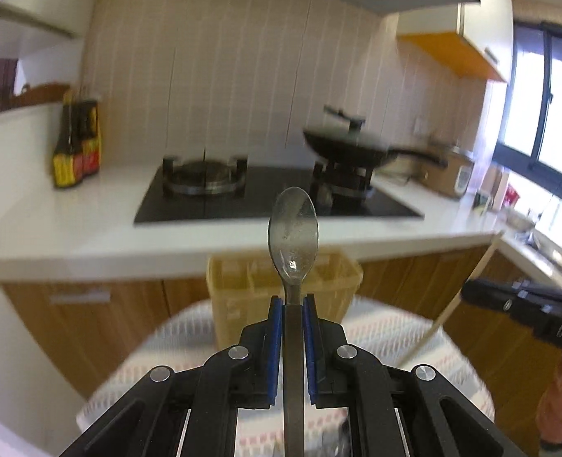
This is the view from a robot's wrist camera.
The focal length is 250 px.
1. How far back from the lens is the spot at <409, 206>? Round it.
approx. 71 cm
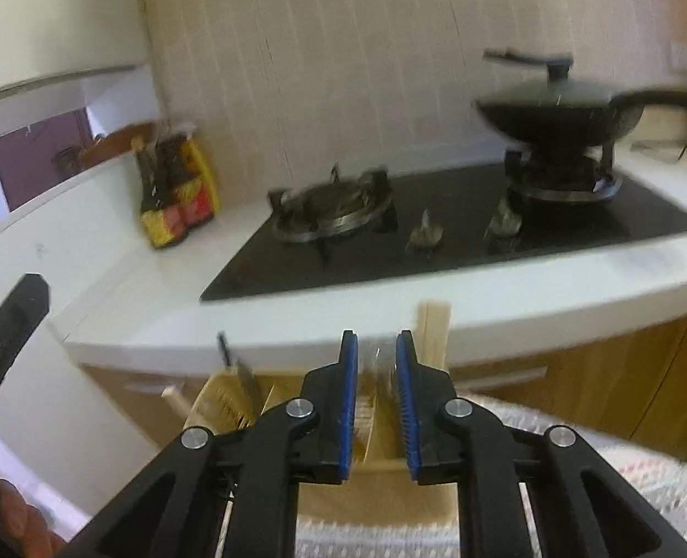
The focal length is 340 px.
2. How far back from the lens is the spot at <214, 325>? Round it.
approx. 39 cm
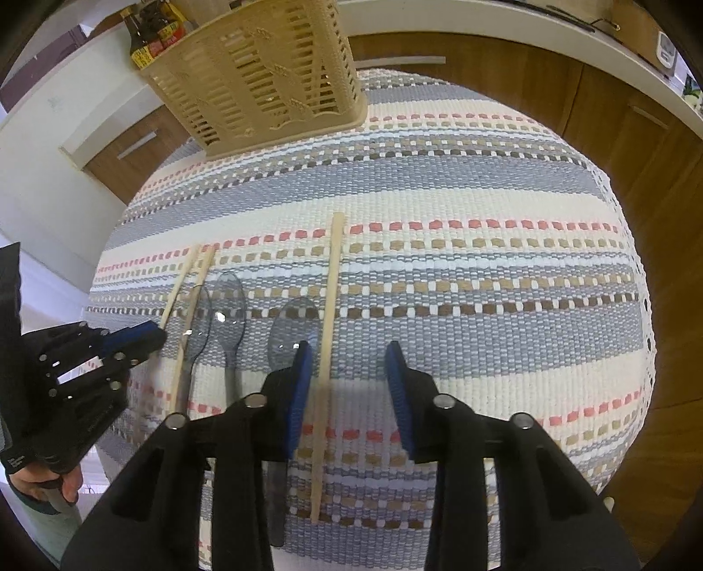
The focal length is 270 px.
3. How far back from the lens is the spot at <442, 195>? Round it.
approx. 17 cm
